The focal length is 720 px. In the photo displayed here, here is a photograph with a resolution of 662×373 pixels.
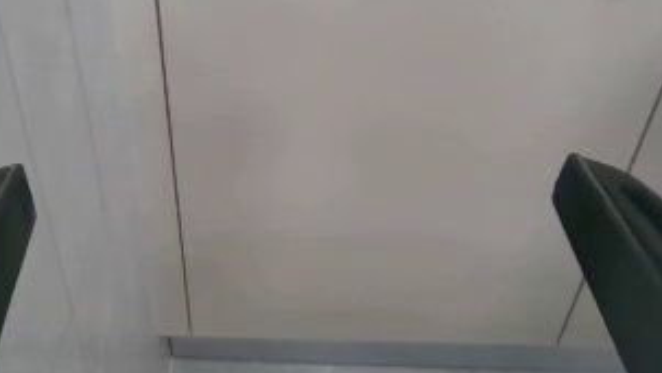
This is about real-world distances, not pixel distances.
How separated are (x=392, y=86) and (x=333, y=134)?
6.5 cm

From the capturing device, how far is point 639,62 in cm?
60.1

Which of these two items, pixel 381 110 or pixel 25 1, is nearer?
pixel 25 1

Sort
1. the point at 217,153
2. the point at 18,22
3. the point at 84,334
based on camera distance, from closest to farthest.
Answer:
1. the point at 18,22
2. the point at 84,334
3. the point at 217,153

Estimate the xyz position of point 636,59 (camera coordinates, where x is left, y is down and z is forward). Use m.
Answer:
(-0.239, -0.099, 0.599)

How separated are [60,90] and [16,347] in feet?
0.492

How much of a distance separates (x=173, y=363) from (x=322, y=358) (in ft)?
0.595

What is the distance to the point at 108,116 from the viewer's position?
519 mm

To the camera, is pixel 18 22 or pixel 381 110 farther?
pixel 381 110

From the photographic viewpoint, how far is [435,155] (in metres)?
0.642

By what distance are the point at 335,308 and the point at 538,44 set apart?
33.4 cm

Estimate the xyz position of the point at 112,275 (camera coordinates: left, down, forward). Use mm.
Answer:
(169, 69, 533)

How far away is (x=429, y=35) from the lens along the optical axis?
571mm

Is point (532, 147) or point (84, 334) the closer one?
point (84, 334)

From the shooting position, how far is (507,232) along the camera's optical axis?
70.3cm

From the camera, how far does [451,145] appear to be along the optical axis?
63.5 cm

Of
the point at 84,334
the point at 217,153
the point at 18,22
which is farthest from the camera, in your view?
the point at 217,153

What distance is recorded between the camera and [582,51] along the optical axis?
59.1 cm

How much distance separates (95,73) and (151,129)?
0.437ft

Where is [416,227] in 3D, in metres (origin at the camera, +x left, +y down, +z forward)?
(-0.078, 0.040, 0.691)

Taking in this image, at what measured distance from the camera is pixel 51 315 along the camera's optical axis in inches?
15.16

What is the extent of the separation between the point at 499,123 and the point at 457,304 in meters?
0.223

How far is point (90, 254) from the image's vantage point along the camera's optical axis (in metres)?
0.471
